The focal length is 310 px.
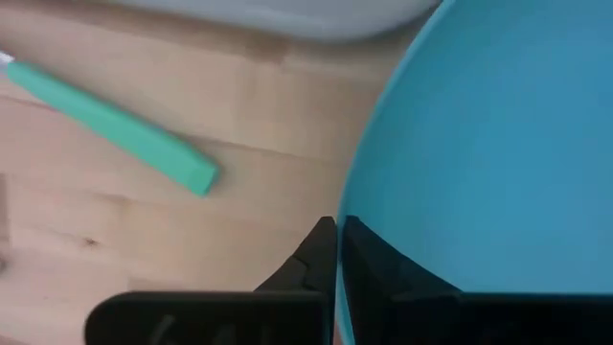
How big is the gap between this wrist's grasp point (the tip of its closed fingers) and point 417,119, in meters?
0.056

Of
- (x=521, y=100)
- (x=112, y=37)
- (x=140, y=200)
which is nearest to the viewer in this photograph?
(x=521, y=100)

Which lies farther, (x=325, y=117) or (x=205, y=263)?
(x=205, y=263)

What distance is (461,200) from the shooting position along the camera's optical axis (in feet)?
0.456

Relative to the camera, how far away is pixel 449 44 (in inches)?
4.74

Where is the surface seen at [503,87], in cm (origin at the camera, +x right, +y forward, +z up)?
(8.1, 12.8, 3.6)

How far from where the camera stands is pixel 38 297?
0.198 metres

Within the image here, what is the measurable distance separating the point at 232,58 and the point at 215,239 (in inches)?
3.93

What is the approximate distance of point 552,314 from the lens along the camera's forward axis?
0.117 feet

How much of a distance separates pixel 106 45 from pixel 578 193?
9.37 inches

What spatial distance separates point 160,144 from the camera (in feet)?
0.514

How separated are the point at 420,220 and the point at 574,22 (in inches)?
3.93

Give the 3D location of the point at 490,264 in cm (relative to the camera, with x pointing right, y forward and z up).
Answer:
(8.7, 14.7, -4.2)

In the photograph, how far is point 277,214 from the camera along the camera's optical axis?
0.575 feet

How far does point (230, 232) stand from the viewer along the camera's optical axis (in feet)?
0.589

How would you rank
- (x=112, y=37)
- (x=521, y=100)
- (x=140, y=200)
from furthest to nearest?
(x=140, y=200)
(x=112, y=37)
(x=521, y=100)

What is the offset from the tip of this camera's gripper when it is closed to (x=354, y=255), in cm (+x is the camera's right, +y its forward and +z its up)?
(0.2, -2.8, -0.2)

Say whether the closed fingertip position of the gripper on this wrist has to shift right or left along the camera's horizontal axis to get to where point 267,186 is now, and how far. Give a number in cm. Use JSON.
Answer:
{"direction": "left", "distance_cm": 3.3}

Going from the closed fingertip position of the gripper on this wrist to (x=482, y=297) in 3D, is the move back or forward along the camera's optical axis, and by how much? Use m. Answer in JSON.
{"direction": "back", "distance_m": 0.073}

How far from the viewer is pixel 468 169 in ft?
0.446

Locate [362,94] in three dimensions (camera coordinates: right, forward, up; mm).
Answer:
(27, 156, 41)

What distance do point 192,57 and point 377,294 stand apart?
141 mm

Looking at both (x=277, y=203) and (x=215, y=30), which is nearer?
(x=215, y=30)

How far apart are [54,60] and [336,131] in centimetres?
14.8

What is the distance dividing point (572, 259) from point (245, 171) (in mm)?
169

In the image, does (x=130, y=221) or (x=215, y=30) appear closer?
(x=215, y=30)

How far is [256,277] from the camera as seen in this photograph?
0.187 meters
